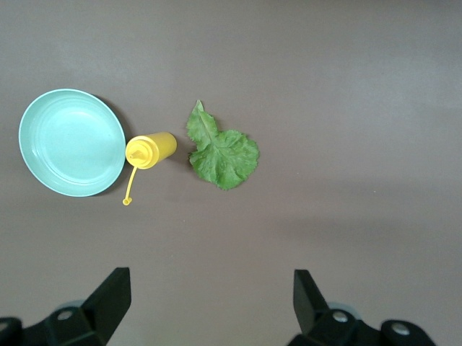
- lateral correction for the yellow squeeze bottle: Left.
- the yellow squeeze bottle depth (from camera): 38.2 centimeters.
- the yellow squeeze bottle vertical alignment error from the gripper's centerline, hand camera: Up 6.6 centimeters.
